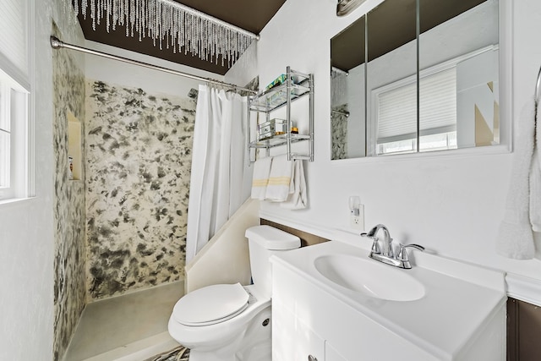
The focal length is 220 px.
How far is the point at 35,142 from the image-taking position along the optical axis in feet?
3.36

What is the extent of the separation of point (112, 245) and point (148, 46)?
1.92m

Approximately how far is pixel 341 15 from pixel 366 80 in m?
0.41

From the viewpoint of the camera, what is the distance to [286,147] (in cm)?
170

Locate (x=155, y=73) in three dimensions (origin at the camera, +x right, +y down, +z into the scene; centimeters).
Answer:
(-118, -111, 232)

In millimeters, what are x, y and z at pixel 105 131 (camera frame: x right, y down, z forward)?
(-1540, -457, 2090)

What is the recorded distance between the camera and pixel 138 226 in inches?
89.0

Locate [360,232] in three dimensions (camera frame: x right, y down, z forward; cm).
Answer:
(44, 26, 109)

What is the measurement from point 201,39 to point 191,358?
230 centimetres

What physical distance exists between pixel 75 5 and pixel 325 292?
2.04 m

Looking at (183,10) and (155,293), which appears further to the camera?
(155,293)

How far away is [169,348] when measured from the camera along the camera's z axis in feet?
5.10

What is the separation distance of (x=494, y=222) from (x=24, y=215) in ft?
5.67

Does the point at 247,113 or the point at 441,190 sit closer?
the point at 441,190

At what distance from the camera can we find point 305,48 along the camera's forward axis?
1.49 metres

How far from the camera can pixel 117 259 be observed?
217 centimetres

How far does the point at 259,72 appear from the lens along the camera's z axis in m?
2.07

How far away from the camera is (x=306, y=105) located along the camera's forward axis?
1.48 metres

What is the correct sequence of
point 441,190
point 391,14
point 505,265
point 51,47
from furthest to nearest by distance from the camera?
point 51,47 > point 391,14 > point 441,190 > point 505,265

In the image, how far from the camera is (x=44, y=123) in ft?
3.70

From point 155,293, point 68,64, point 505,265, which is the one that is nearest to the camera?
point 505,265

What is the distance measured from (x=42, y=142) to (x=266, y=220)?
1.42m

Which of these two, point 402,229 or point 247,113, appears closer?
point 402,229
